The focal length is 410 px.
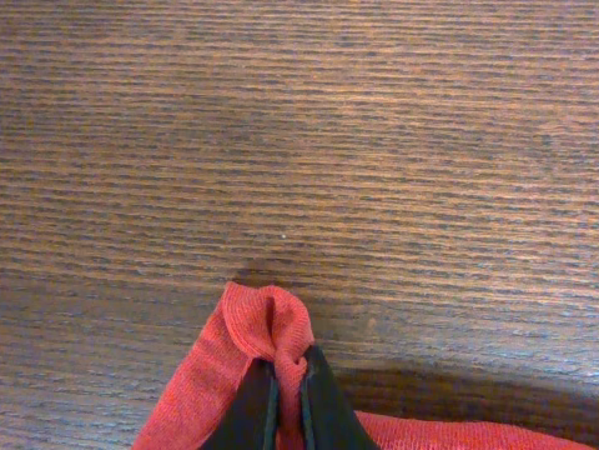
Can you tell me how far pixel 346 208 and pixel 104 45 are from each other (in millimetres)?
83

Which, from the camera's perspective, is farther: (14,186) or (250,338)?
(14,186)

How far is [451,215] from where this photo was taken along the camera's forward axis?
101mm

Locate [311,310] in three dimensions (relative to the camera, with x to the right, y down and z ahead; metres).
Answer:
(0.003, 0.022, 0.103)

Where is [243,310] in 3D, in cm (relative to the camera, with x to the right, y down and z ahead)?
(-1.3, 2.0, 9.5)

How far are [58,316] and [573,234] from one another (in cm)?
13.6

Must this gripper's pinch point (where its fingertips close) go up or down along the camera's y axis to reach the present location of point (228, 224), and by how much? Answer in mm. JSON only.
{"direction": "up", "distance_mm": 34}

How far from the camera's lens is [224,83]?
11.0 centimetres

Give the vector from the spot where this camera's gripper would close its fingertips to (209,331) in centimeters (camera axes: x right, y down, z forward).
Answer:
(-2.0, -0.8, 0.3)

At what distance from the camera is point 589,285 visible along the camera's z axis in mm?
97

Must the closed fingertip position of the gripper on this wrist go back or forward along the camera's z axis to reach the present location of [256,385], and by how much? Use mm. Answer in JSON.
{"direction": "back", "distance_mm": 22}

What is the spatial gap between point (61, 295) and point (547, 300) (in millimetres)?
126

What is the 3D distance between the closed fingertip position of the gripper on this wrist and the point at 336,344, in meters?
0.014

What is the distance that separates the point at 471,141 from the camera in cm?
10.2

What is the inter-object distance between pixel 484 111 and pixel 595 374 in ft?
0.224

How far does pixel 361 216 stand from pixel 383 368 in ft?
0.125

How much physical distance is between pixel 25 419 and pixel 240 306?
0.071 m

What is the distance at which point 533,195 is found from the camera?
3.92 inches

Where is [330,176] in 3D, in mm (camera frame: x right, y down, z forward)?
(8, -12, 106)

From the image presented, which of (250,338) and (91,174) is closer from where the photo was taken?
(250,338)

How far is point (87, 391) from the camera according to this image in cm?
10.8

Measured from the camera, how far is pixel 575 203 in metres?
0.099

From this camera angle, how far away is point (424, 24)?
0.345ft

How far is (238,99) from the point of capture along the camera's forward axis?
10.9 centimetres
